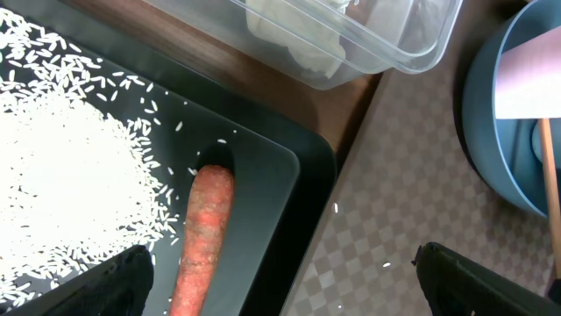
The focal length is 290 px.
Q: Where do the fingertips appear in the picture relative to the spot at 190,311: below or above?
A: above
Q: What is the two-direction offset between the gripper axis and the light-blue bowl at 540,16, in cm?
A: 24.2 right / 7.5 up
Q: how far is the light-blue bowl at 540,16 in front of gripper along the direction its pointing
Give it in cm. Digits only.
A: 22.6
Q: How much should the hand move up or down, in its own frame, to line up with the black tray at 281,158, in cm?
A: 2.2 down
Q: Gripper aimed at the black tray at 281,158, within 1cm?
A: nope
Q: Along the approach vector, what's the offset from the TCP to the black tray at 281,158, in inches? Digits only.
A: 4.8
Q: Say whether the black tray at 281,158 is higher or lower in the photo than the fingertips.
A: higher
